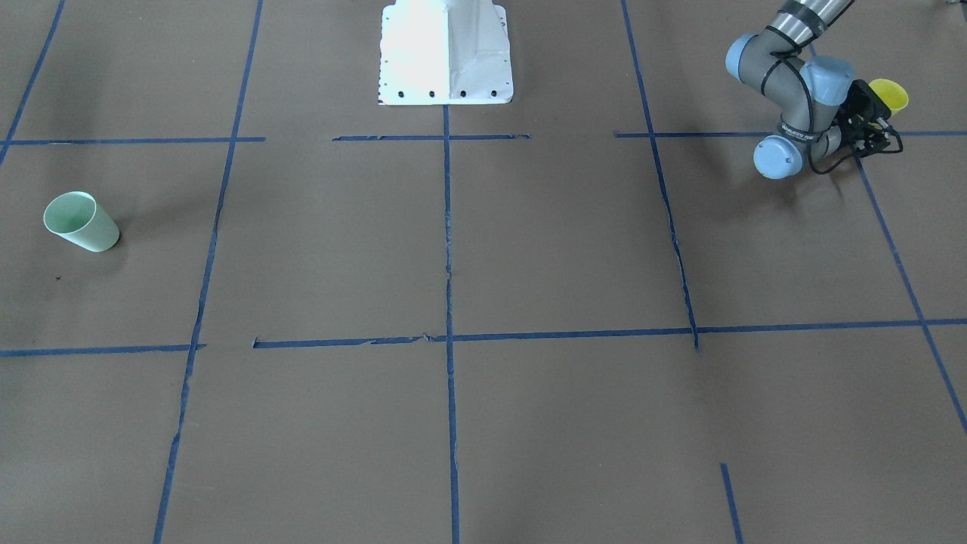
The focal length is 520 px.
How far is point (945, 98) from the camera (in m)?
1.101
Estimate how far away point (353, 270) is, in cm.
87.8
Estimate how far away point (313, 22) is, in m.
1.109
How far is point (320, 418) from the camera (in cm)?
77.8
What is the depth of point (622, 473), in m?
0.762
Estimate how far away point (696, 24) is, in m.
1.149
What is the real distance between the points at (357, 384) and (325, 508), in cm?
17.6
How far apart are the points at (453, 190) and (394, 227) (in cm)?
13.0
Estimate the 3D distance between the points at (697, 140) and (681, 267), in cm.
28.0
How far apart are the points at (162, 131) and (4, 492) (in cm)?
62.5
